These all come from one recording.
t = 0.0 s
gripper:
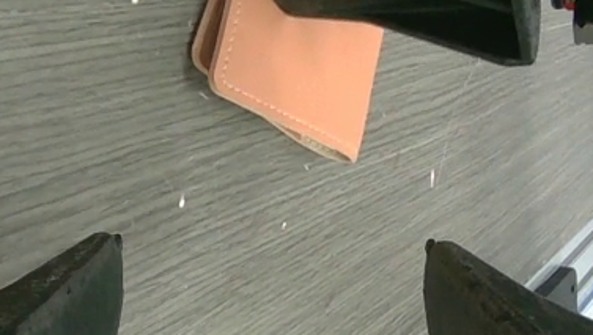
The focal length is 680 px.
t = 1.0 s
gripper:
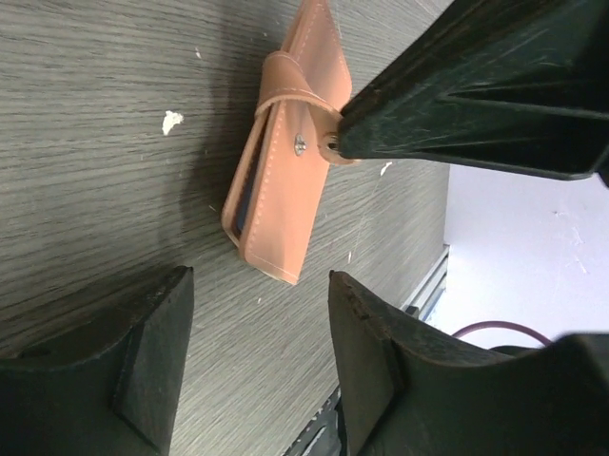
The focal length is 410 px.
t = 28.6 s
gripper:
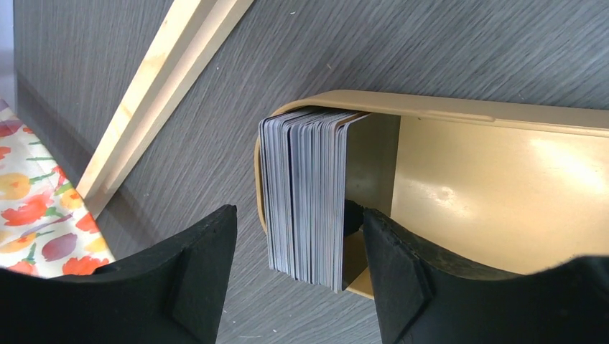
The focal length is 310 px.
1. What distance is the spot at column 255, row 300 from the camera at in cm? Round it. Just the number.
30
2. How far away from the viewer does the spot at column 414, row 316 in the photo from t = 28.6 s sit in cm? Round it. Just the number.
8
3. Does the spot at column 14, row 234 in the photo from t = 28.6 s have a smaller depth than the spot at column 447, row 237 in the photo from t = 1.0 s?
yes
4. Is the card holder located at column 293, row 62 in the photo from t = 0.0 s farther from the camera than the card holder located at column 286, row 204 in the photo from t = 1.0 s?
yes
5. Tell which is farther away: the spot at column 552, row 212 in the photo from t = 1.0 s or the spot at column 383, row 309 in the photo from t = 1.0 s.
spot at column 552, row 212 in the photo from t = 1.0 s
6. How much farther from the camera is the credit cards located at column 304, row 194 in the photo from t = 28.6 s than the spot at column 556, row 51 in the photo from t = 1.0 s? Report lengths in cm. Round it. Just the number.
3
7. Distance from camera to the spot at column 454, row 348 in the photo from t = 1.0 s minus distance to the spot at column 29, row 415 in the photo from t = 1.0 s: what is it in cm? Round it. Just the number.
3
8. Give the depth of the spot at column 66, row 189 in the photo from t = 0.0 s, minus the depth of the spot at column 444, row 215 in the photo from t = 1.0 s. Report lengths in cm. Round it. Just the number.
-43
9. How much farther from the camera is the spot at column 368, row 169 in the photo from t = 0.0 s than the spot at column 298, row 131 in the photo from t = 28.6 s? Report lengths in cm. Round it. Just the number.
15
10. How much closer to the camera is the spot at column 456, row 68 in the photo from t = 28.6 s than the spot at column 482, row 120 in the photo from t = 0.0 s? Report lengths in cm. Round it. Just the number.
22
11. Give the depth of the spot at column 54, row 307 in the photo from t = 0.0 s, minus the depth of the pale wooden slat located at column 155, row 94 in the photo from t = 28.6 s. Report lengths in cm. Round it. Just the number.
-10
